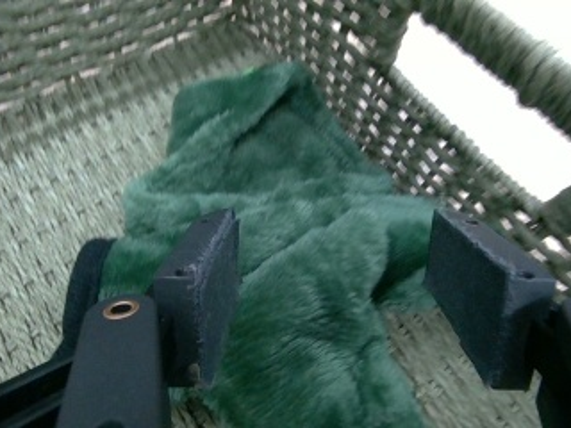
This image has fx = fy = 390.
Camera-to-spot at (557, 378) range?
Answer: The camera's distance to the spot at (557, 378) comes out to 0.062 meters.
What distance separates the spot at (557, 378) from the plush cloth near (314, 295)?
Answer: Measured in 3D, the distance from the spot at (557, 378) to the plush cloth near (314, 295) is 0.078 meters.
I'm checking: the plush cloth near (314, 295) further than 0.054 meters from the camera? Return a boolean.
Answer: true
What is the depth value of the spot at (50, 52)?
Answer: The spot at (50, 52) appears at a camera distance of 0.231 meters.
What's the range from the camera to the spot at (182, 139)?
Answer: The spot at (182, 139) appears at a camera distance of 0.202 meters.
